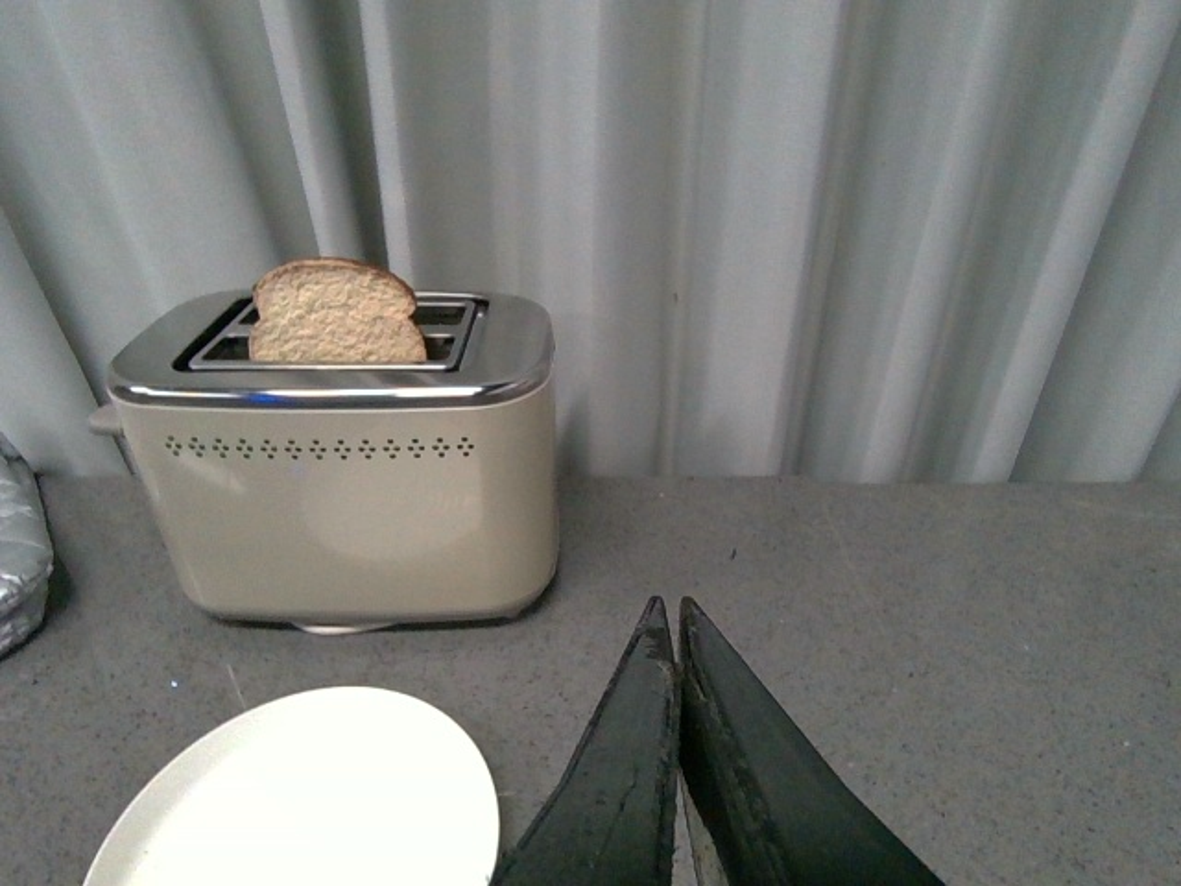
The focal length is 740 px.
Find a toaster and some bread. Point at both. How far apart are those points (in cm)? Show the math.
Toaster: at (334, 499), depth ≈ 42.1 cm
Bread: at (325, 309), depth ≈ 42.5 cm
Offset in the image plane ≈ 11.0 cm
Depth offset = 42.5 − 42.1 = 0.4 cm
Total distance = √(offset in the image plane² + depth offset²) = √(11.0² + 0.4²) = 11.0 cm
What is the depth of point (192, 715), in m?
0.430
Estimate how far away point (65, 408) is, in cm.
60.9
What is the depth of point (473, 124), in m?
0.563
